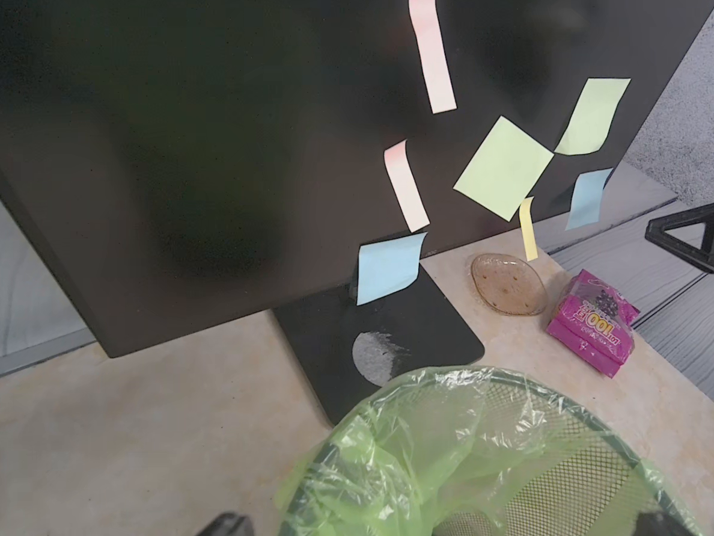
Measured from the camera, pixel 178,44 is 8.0 in away.
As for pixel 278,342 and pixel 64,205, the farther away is pixel 278,342.
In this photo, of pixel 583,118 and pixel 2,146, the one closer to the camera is pixel 2,146.
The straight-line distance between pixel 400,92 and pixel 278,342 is 13.7 in.
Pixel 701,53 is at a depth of 21.2 in.
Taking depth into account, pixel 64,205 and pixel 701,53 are 30.6 in apart.
